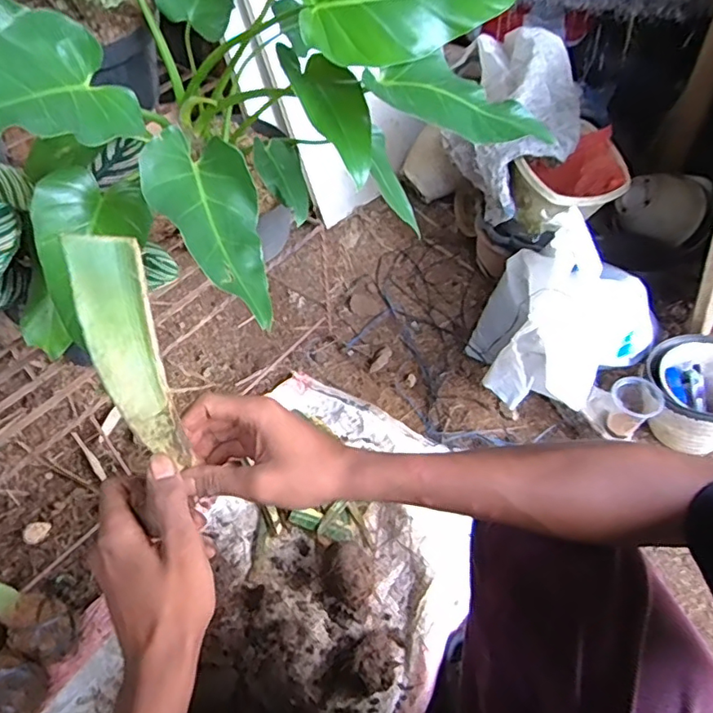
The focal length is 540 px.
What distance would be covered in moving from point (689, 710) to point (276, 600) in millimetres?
588

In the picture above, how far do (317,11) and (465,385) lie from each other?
72.5 centimetres

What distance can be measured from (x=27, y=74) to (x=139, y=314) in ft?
0.788

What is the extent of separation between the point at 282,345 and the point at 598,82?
1123 millimetres

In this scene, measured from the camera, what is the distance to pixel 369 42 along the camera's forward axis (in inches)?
20.65

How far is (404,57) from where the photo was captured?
0.538 m

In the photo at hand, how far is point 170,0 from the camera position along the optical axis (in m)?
0.661

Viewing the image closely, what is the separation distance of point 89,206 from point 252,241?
7.33 inches

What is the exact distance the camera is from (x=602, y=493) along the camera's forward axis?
1.180ft

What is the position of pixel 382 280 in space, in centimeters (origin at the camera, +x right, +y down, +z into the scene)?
(6.3, -18.6, 132.6)

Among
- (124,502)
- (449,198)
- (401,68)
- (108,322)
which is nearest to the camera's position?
(108,322)

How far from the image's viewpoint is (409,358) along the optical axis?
1.150 m

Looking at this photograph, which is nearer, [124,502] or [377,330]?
[124,502]

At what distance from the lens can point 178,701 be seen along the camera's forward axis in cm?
31.1

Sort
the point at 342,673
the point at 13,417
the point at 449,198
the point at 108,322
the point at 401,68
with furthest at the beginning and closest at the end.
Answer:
the point at 449,198 > the point at 13,417 > the point at 342,673 > the point at 401,68 > the point at 108,322

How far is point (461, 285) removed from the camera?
4.293 feet

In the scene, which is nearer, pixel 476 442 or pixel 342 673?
pixel 342 673

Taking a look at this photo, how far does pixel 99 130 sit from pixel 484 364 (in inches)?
32.78

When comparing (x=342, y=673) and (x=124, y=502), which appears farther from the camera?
(x=342, y=673)

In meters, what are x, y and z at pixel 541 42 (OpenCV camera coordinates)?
(0.357, -0.608, 1.049)

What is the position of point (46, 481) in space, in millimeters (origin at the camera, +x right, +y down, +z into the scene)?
(-583, 236, 1022)

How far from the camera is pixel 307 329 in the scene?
1235mm

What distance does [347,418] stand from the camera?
3.421 ft
